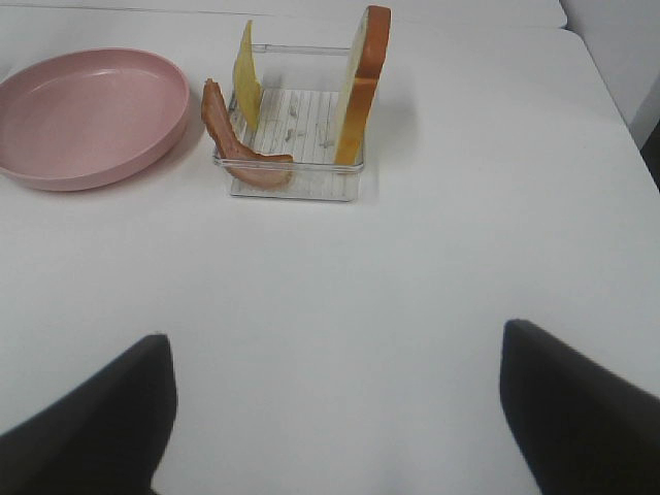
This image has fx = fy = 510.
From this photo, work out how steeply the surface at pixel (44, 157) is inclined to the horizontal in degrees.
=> 1
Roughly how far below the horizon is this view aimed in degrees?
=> 52
